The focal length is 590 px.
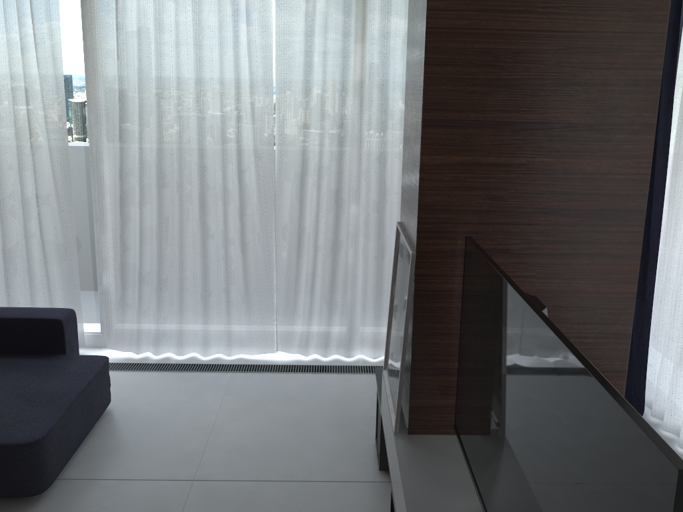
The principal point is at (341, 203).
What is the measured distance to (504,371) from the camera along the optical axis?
1.50m

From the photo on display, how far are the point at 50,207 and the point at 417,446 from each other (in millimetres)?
2847

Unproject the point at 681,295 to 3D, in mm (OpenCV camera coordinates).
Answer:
(1761, 477, 3047)

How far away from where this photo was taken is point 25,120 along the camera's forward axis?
12.1 feet

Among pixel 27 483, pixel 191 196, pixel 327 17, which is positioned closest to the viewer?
pixel 27 483

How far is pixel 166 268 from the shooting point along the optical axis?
12.4 ft

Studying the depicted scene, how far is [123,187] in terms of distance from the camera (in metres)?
3.65

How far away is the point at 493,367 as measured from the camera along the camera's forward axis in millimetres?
1596

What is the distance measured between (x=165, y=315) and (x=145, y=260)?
1.28ft

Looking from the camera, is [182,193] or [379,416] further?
[182,193]

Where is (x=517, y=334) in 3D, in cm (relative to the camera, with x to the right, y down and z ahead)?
(42, 31, 140)

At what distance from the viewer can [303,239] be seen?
12.3 ft

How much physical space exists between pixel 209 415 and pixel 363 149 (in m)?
1.79

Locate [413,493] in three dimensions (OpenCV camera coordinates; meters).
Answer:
(0.23, 0.92, 1.87)

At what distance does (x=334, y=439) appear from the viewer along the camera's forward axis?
3.02m

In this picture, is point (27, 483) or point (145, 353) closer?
point (27, 483)

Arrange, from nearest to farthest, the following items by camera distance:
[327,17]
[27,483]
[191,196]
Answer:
[27,483] → [327,17] → [191,196]

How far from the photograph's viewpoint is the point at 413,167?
2146mm

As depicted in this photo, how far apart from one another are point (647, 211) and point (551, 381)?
239cm

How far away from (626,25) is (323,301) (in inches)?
100

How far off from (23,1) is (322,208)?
7.14ft

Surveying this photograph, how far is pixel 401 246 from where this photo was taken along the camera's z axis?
7.94ft

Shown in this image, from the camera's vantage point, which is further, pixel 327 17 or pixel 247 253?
pixel 247 253
